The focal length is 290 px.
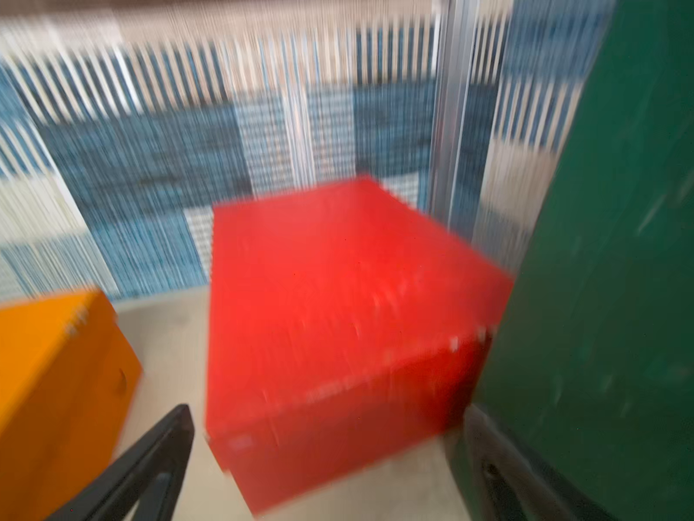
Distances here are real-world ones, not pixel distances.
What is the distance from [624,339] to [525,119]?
312mm

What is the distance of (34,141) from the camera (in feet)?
1.186

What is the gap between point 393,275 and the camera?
27.5cm

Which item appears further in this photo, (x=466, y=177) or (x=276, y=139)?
(x=466, y=177)

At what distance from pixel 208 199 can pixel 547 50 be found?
18.05 inches

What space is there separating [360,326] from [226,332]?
0.345 feet

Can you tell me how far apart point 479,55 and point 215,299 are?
43.0 centimetres

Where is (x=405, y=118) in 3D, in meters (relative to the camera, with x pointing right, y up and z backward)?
(0.091, 0.209, -0.467)

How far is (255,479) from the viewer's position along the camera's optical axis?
20.3 centimetres

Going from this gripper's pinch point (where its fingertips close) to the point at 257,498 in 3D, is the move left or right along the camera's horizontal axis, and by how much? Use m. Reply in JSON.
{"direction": "left", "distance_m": 0.062}

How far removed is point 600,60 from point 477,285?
0.174 m

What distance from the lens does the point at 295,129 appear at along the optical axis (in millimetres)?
439

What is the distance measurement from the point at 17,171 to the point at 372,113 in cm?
50.8

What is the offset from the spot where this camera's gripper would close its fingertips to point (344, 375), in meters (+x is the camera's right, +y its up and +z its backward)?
(0.003, -0.020, -0.097)

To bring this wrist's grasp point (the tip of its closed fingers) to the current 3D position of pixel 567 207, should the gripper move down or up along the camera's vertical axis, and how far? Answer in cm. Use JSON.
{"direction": "up", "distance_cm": 7.0}

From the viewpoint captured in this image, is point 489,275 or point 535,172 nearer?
point 489,275

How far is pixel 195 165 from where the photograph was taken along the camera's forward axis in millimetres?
426

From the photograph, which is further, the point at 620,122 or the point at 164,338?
the point at 164,338

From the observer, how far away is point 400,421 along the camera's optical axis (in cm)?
23.8

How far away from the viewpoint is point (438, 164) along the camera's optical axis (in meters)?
0.491

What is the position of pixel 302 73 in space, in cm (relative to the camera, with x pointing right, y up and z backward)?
(-6.4, 24.5, -40.6)

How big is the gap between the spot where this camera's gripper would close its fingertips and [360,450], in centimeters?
16.8

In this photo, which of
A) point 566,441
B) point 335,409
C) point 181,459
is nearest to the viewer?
point 181,459

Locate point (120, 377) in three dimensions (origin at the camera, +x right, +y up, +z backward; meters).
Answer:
(-0.234, -0.113, -0.288)

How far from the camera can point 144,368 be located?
13.47 inches

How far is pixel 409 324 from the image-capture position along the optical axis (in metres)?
0.226

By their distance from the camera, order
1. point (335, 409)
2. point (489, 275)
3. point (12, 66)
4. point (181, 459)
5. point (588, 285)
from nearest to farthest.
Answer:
1. point (181, 459)
2. point (588, 285)
3. point (335, 409)
4. point (489, 275)
5. point (12, 66)
